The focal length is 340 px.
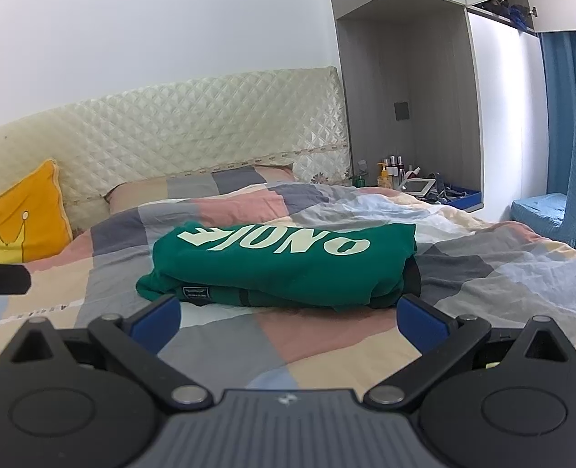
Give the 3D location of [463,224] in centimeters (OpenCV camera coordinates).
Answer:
(42.4, -2.0, 73.8)

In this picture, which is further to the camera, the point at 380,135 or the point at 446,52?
the point at 380,135

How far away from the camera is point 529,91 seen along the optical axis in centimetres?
126.5

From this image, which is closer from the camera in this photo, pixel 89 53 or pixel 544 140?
pixel 89 53

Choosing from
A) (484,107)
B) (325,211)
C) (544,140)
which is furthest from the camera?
(544,140)

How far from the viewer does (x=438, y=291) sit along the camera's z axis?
489 mm

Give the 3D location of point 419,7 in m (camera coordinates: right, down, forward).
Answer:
(0.547, -0.931, 1.087)

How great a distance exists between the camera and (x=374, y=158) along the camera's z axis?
5.060ft

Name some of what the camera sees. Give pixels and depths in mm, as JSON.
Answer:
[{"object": "duvet", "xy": [330, 341], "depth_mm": 438}, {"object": "sweatshirt", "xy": [284, 263], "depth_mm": 511}]

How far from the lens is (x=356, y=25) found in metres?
1.344

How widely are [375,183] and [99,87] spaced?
1.300 m

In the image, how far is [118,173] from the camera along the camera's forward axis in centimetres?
113.5

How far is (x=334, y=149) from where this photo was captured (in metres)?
1.422

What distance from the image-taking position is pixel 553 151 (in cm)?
141.4

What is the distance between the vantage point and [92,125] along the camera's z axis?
3.524 ft

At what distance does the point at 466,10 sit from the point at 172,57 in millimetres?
1243

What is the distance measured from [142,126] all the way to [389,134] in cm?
112.7

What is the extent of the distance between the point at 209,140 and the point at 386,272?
3.172 ft
